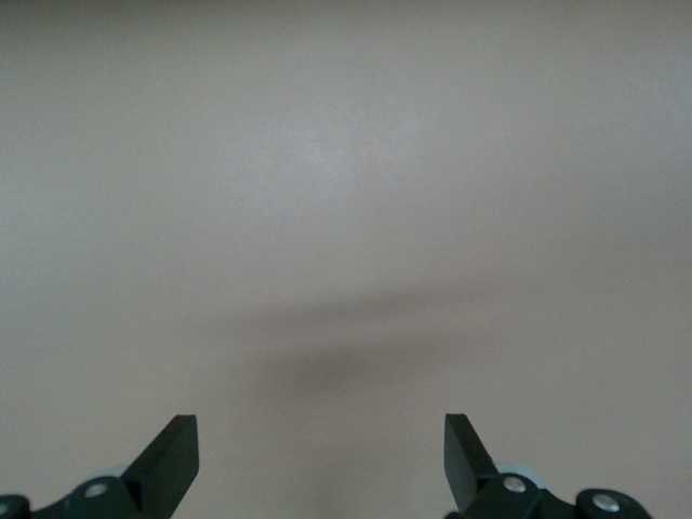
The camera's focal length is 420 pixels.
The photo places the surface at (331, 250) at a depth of 56.9 cm.
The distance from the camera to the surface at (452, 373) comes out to 59.2 cm.
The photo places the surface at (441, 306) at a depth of 58.1 cm.
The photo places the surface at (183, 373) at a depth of 58.3 cm.
